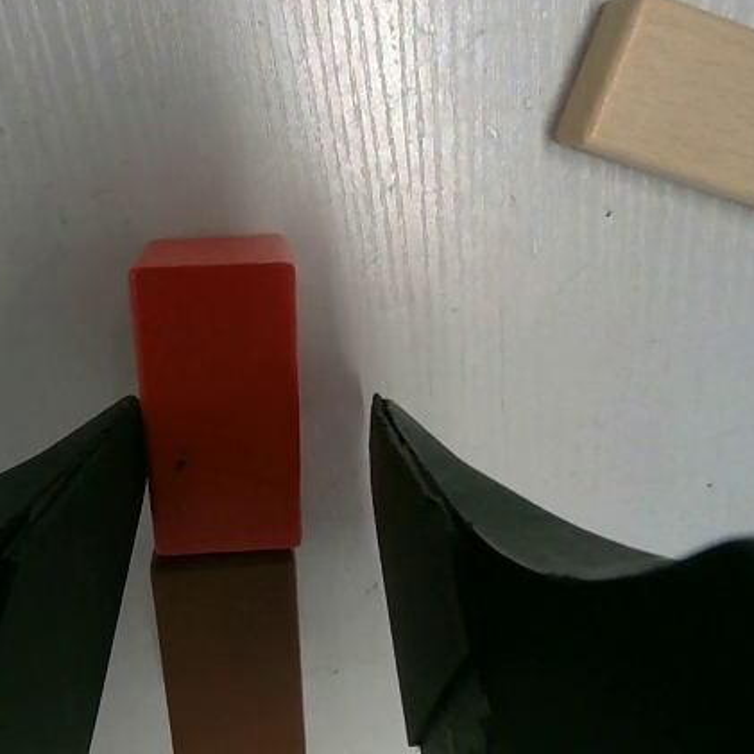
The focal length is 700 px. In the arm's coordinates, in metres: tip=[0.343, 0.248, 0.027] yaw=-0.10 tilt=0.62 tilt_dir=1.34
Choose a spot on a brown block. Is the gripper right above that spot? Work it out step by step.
Brown block: pixel (224, 606)
Going straight down, the gripper lands at: (257, 412)
Error right in the image: about -0.008 m
Error up in the image: about -0.038 m
Image right, in the arm's axes = (cos(yaw), sin(yaw)) = (cos(-0.10), sin(-0.10)) = (0.995, -0.100)
Image up, in the arm's axes = (-sin(yaw), cos(yaw)) = (0.100, 0.995)
Move = error right * image right + error up * image up = -0.008 * (0.995, -0.100) + (-0.038) * (0.100, 0.995) = (-0.012, -0.037) m
Goal = tip + move = (0.343, 0.248) + (-0.012, -0.037) = (0.331, 0.211) m
Length of the move = sqrt((-0.012)^2 + (-0.037)^2) = 0.039 m
Lined up (within 0.02 m)? 0.039 >= 0.02, so no
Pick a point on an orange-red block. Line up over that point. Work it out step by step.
Orange-red block: pixel (212, 298)
Going straight down, the gripper lands at: (257, 412)
Error right in the image: about -0.009 m
Error up in the image: about 0.028 m
Image right, in the arm's axes = (cos(yaw), sin(yaw)) = (cos(-0.10), sin(-0.10)) = (0.995, -0.100)
Image up, in the arm's axes = (-sin(yaw), cos(yaw)) = (0.100, 0.995)
Move = error right * image right + error up * image up = -0.009 * (0.995, -0.100) + 0.028 * (0.100, 0.995) = (-0.006, 0.029) m
Goal = tip + move = (0.343, 0.248) + (-0.006, 0.029) = (0.337, 0.277) m
Length of the move = sqrt((-0.006)^2 + 0.029^2) = 0.030 m
Lined up already (within 0.02 m)? 0.030 >= 0.02, so no
